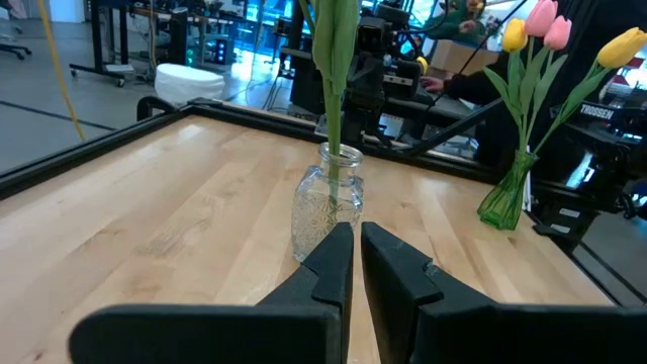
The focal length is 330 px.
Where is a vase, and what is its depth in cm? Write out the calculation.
Position in the image: (329, 195)
Edge pixels: (294, 200), (362, 207)
Size in pixels = sqrt((362 - 294)**2 + (207 - 200)**2) = 68 px
Physical size ~ 6.7 cm
Depth = focal length * physical size / size in pixels = 330 * 6.7 / 68 = 32.5 cm
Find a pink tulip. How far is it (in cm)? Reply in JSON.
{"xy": [556, 40], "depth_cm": 47.3}
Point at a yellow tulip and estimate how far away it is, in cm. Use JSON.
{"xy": [617, 54], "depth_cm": 41.4}
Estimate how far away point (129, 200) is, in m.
0.394
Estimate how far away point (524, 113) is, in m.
0.510
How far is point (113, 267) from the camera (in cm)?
29.6
